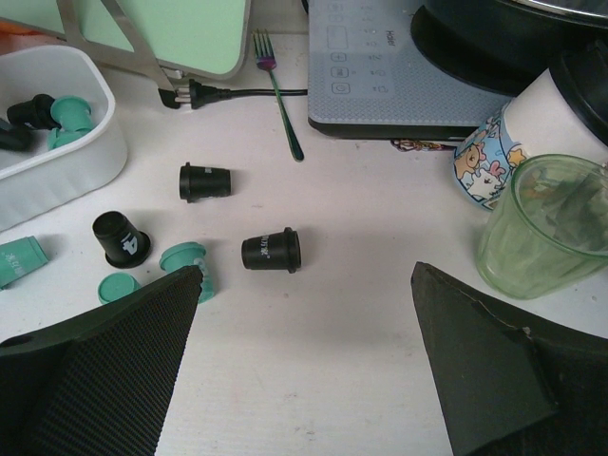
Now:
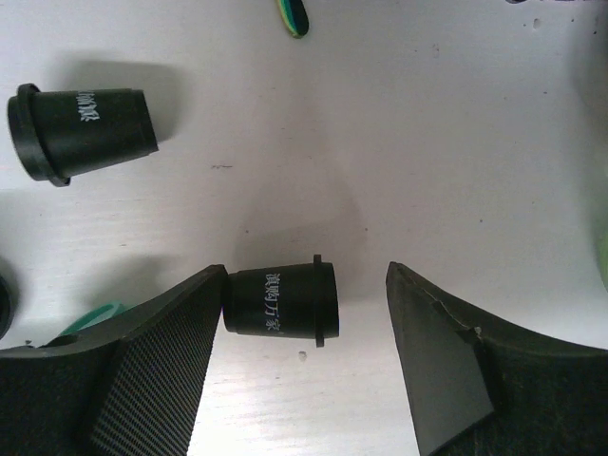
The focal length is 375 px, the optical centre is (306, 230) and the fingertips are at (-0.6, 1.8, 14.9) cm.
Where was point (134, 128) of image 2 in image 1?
[223, 181]
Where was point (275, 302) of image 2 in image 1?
[266, 246]
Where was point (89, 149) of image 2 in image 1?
[205, 185]
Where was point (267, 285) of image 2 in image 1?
[263, 241]
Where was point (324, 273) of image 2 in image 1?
[291, 235]
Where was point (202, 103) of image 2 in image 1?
[253, 182]
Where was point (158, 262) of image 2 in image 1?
[218, 242]
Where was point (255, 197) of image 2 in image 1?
[270, 219]
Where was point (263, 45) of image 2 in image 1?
[283, 164]
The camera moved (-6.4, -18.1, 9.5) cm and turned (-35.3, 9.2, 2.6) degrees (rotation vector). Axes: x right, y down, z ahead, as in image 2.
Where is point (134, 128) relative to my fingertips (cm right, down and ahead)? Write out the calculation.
Match in image 1: (223, 181)
Lens distortion: small
Corrected for the turn = (223, 181) rotated by (35.3, -9.2, -2.6) degrees = (101, -123)
Shift in y = -123 − 128 = -251 px
Pixels from centre = -123 − 230 = -353 px
Depth = (focal length × move down − pixels from centre × move ahead) ÷ shift = (375 × (-18.1) − (-353) × 9.5) ÷ (-251) = (-6787.5 − (-3353.5)) ÷ (-251) = -3434 ÷ (-251) = 13.7 cm
Right of the camera = (x − centre x) × depth ÷ focal length = (134 − 306) × 13.7 ÷ 375 = -6.3 cm
Down from the camera = (y − centre y) × depth ÷ focal length = (128 − 230) × 13.7 ÷ 375 = -3.7 cm
From the fingertips = (right, down, depth) − fingertips = (-6.3, -3.7, 13.7) − (-0.6, 1.8, 14.9) = (-5.7, -5.5, -1.2) cm
If I closed now, would that point be between the fingertips? no
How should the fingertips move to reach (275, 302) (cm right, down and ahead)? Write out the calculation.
Match in image 1: (266, 246)
Lens distortion: small
Corrected for the turn = (266, 246) rotated by (35.3, -9.2, -2.6) degrees = (182, -13)
Shift in y = -13 − 302 = -315 px
Pixels from centre = -13 − 230 = -243 px
Depth = (focal length × move down − pixels from centre × move ahead) ÷ shift = (375 × (-18.1) − (-243) × 9.5) ÷ (-315) = (-6787.5 − (-2308.5)) ÷ (-315) = -4479 ÷ (-315) = 14.2 cm
Right of the camera = (x − centre x) × depth ÷ focal length = (275 − 306) × 14.2 ÷ 375 = -1.2 cm
Down from the camera = (y − centre y) × depth ÷ focal length = (302 − 230) × 14.2 ÷ 375 = 2.7 cm
From the fingertips = (right, down, depth) − fingertips = (-1.2, 2.7, 14.2) − (-0.6, 1.8, 14.9) = (-0.6, 0.9, -0.7) cm
If I closed now, would that point be between the fingertips? yes
